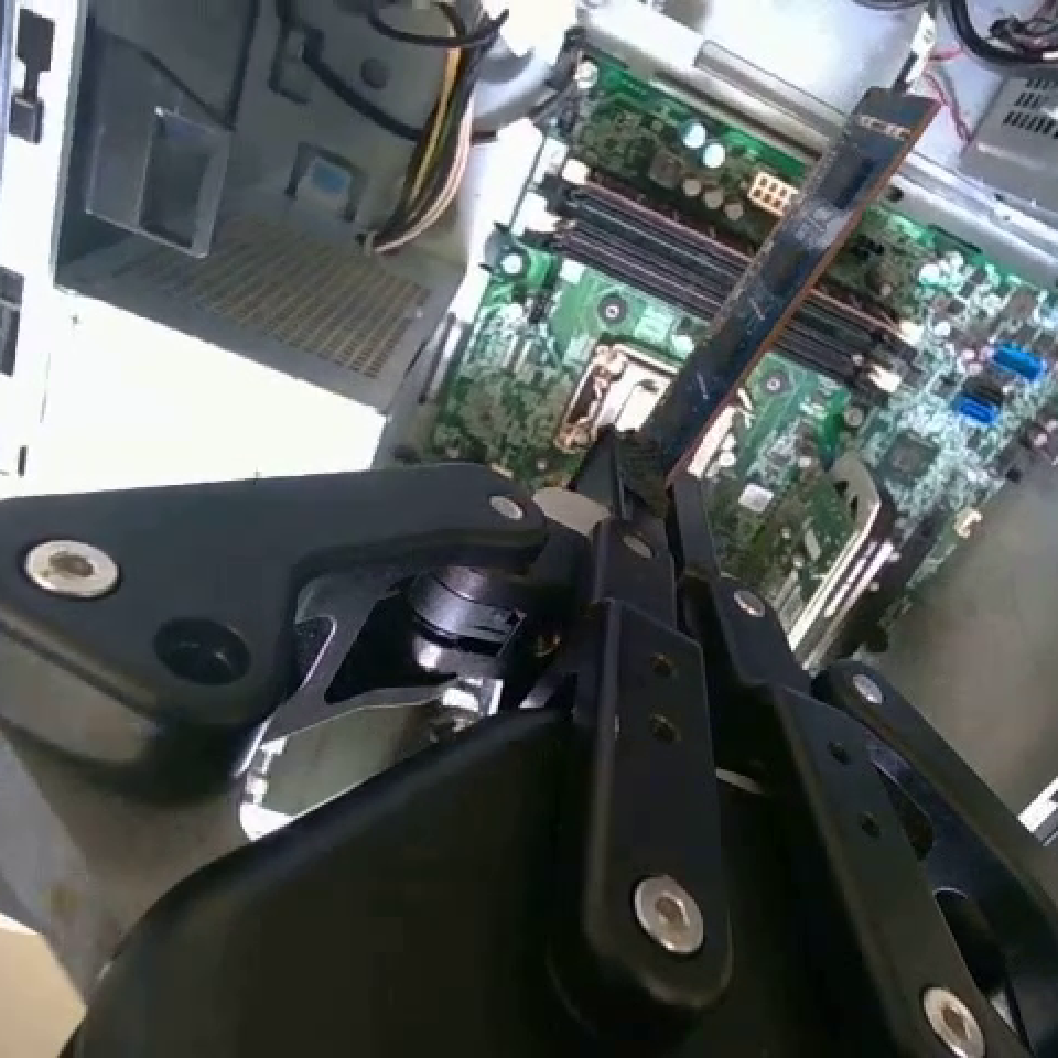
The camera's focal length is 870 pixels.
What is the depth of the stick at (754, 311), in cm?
14.2
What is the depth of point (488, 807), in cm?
7.3
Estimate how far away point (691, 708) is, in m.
0.088
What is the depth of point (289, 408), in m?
0.221
